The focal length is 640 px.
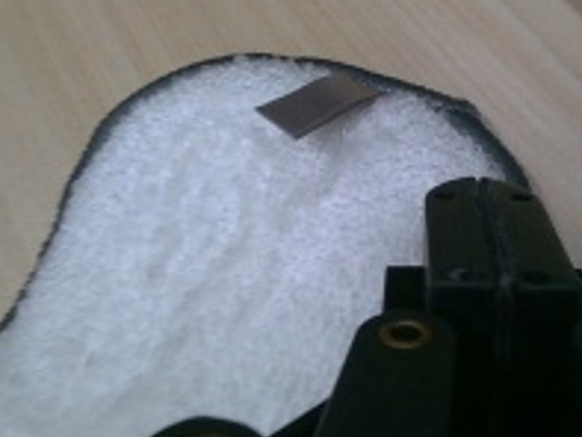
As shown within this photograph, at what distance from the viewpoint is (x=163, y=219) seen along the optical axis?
0.133m

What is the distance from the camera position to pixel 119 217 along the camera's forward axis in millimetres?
137

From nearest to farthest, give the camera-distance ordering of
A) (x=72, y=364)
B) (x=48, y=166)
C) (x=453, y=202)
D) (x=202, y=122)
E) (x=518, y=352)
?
(x=518, y=352), (x=453, y=202), (x=72, y=364), (x=202, y=122), (x=48, y=166)

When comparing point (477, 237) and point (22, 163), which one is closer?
point (477, 237)

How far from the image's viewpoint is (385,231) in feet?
0.382

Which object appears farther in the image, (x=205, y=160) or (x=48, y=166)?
(x=48, y=166)

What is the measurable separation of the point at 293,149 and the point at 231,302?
3.4cm

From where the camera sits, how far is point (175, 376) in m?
0.115

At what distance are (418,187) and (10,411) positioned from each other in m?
0.080

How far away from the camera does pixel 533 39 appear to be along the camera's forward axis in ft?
0.463

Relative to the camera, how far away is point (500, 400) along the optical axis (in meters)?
0.073

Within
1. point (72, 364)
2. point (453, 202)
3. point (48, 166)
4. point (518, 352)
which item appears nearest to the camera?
point (518, 352)

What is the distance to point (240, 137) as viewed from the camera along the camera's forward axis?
0.453 ft

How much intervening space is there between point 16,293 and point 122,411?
0.176 feet

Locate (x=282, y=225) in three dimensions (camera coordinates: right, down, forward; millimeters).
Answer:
(-1, 1, 124)

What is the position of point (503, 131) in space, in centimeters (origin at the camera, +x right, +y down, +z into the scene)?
(4.7, -1.9, 13.5)

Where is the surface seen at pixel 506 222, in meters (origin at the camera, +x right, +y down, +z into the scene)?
(0.029, 0.001, 0.084)

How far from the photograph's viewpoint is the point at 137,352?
11.9cm

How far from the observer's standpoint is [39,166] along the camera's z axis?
0.544 feet

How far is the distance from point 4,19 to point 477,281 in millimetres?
164
